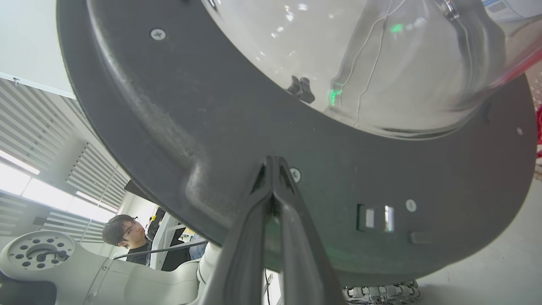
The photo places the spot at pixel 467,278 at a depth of forty-two centimetres.
